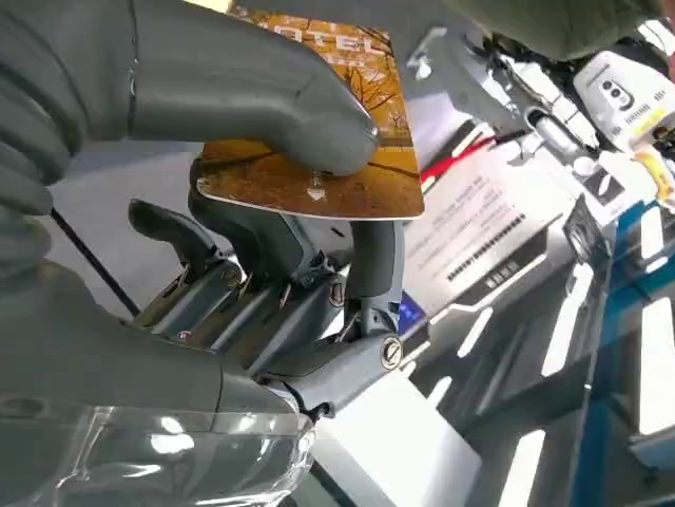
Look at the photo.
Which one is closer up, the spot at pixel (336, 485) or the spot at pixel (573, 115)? The closer one is the spot at pixel (573, 115).
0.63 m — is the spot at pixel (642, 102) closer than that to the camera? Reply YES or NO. NO
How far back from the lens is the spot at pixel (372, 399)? Around 3.46 m.
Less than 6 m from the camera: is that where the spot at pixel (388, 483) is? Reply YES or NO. YES
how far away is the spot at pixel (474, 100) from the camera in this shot 3.11 m from the camera.
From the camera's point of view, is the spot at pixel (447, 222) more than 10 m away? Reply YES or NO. NO
